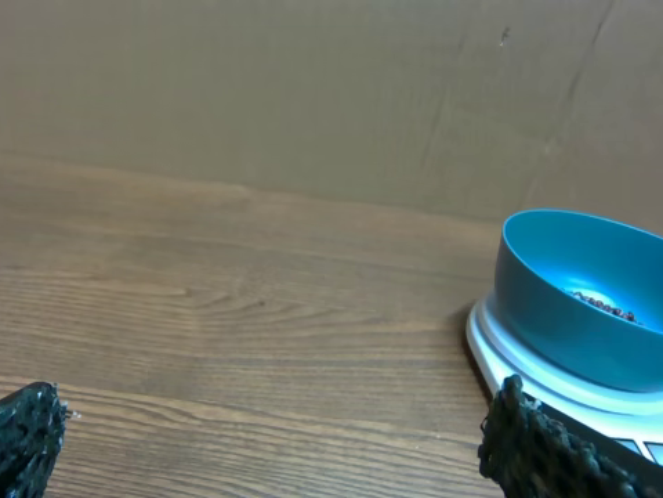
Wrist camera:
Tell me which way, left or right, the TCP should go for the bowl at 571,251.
Right
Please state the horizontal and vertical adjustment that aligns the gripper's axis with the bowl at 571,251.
25.6 centimeters right and 10.2 centimeters down
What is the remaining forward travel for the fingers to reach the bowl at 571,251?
Approx. 28.4 centimeters
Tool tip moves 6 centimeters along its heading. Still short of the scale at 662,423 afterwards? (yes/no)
Yes
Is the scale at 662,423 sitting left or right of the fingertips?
Right
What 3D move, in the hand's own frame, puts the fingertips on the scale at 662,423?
25.6 centimeters right, 16.4 centimeters down and 14.7 centimeters forward
